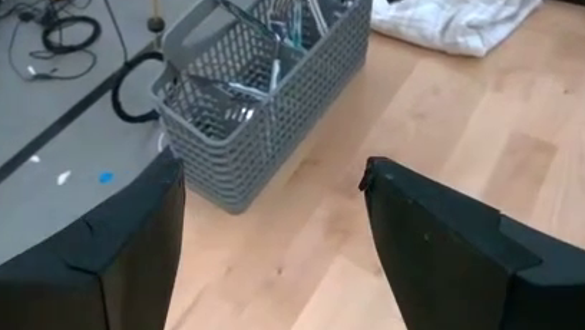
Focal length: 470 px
fingertips to the basket located at x=237, y=132, forward component along the tool axis only? No need to be exact.
Answer: It's 31 cm.
